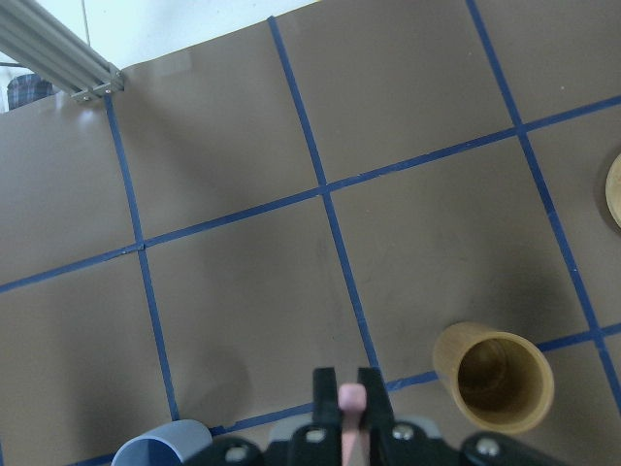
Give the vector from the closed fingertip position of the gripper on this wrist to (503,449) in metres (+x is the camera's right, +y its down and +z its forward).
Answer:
(0.032, -0.008, -0.057)

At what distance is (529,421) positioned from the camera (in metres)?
0.364

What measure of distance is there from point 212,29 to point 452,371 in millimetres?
567

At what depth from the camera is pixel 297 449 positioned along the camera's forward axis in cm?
10.7

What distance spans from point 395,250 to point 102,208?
1.231 ft

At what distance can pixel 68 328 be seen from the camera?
56.9cm

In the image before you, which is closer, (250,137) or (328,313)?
(328,313)

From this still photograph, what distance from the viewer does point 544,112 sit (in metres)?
0.516

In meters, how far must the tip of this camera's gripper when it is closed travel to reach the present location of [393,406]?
0.374

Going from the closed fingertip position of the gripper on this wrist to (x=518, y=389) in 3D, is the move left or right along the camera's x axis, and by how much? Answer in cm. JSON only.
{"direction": "right", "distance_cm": 18.2}

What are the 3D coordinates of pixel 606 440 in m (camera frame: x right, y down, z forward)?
(0.307, 0.216, 0.466)

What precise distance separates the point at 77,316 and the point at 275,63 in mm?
405

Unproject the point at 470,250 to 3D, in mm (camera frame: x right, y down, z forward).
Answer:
(178, 20, 509)

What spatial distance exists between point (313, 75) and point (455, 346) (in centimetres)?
35.9

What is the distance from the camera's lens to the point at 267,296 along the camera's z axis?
0.537 m

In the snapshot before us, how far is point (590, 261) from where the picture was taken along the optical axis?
490mm

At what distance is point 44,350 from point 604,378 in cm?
65.6

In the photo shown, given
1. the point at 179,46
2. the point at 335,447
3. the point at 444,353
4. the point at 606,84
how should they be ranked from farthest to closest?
1. the point at 179,46
2. the point at 606,84
3. the point at 444,353
4. the point at 335,447

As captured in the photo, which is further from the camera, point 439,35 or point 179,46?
point 179,46

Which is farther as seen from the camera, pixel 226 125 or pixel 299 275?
pixel 226 125

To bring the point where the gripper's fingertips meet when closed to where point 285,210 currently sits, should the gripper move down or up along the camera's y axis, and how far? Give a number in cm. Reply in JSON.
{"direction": "up", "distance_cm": 8.5}

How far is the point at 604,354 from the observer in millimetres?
476

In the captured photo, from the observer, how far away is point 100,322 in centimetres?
56.3

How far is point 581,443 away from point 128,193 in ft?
1.950

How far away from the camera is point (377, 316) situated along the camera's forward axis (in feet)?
1.690

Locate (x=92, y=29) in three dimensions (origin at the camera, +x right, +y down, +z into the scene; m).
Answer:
(-0.341, -0.316, 0.698)

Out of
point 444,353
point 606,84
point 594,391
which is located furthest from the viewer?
point 606,84
